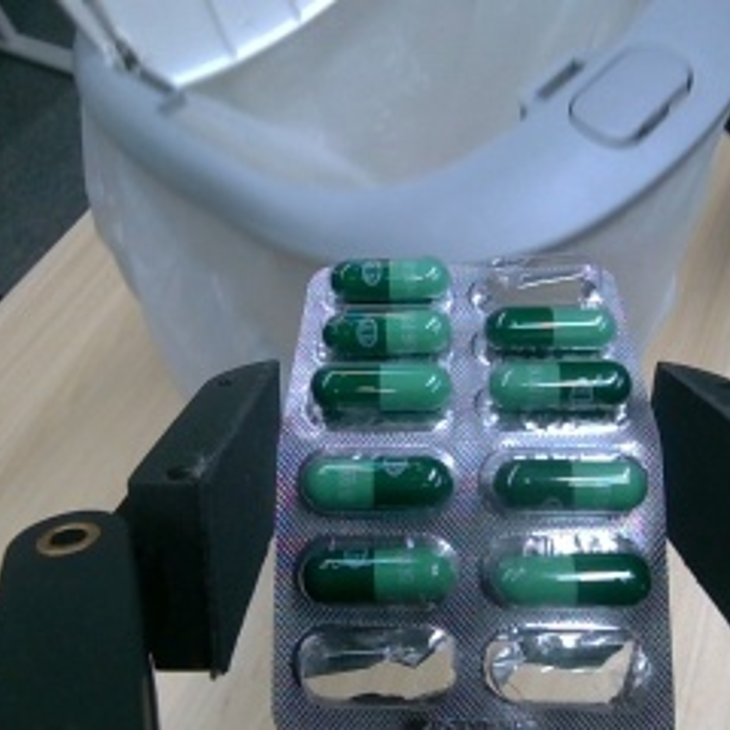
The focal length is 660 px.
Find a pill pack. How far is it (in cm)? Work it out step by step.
Pixel: (472, 576)
Edge pixels: (278, 492), (661, 492)
Size in pixels = 661 - 278 = 383 px
Actual size: about 4.9 cm
Distance from the camera = focal length * actual size / size in pixels = 660 * 4.9 / 383 = 8.4 cm
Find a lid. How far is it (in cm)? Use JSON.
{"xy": [171, 38], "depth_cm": 22.5}
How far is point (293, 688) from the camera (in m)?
0.081
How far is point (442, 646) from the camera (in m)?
0.081
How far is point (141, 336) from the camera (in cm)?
46.5
